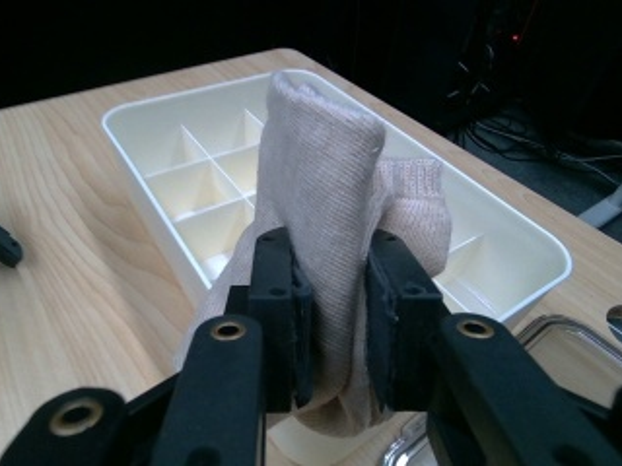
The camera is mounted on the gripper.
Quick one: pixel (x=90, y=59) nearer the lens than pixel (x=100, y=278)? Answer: nope
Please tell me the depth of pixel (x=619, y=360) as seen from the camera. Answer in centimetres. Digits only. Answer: 29.2
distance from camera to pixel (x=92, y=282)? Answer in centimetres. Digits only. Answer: 29.7
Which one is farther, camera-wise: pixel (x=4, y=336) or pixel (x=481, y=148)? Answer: pixel (x=481, y=148)
